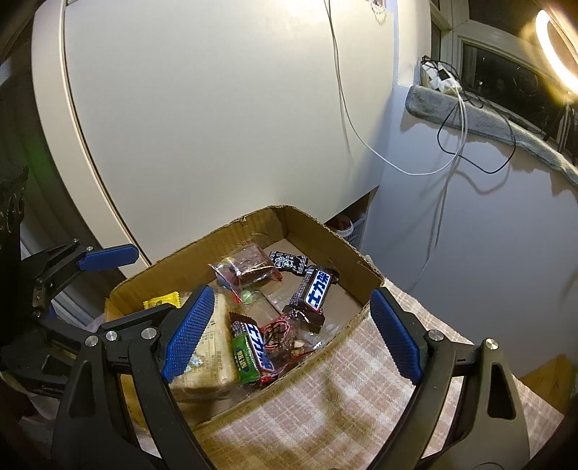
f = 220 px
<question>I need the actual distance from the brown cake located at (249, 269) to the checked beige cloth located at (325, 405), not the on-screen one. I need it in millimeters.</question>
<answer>158 millimeters</answer>
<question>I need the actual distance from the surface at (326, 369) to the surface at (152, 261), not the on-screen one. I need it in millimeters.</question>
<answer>257 millimeters</answer>
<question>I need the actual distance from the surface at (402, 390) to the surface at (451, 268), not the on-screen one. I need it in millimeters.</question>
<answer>528 millimeters</answer>
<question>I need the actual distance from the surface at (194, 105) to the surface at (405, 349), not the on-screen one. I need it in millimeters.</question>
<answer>276 millimeters</answer>
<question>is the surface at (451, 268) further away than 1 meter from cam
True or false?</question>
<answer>false</answer>
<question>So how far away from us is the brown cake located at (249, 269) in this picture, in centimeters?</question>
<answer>23 centimeters</answer>
